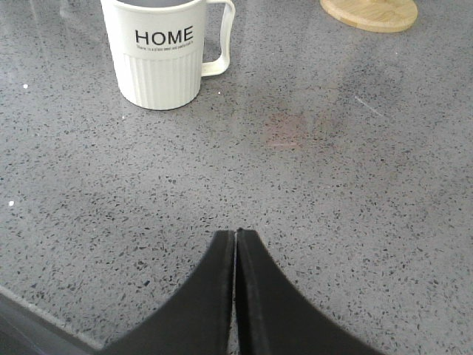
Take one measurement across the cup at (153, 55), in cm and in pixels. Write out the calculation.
True size ~ 11.2 cm
Edges: (111, 55), (229, 55)
Apparent size = 229 - 111 = 118 px
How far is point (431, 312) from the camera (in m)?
0.23
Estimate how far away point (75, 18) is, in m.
0.40
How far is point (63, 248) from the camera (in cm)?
23.7
